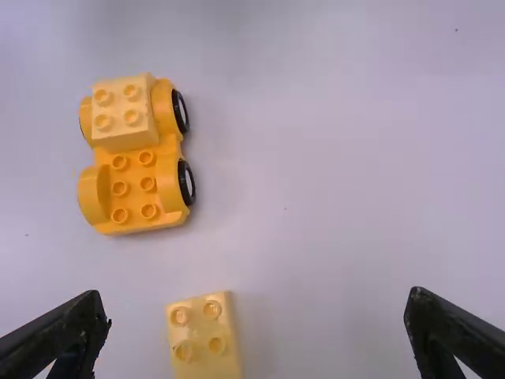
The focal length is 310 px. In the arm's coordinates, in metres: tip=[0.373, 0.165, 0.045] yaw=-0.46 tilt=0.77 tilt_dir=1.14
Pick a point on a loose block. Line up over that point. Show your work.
Loose block: at (203, 340)
Spot straight below the gripper: (262, 301)
Error right in the image ~ -0.027 m
Error up in the image ~ -0.017 m
Image right, in the arm's axes = (cos(yaw), sin(yaw)) = (cos(-0.46), sin(-0.46)) = (0.896, -0.444)
Image up, in the arm's axes = (-sin(yaw), cos(yaw)) = (0.444, 0.896)
Move = error right * image right + error up * image up = -0.027 * (0.896, -0.444) + (-0.017) * (0.444, 0.896) = (-0.032, -0.003) m
New position = tip + move = (0.373, 0.165) + (-0.032, -0.003) = (0.341, 0.162) m
Distance to move = sqrt((-0.032)**2 + (-0.003)**2) = 0.032 m
Lined up before moving (within 0.02 m)? 0.032 >= 0.02, so no
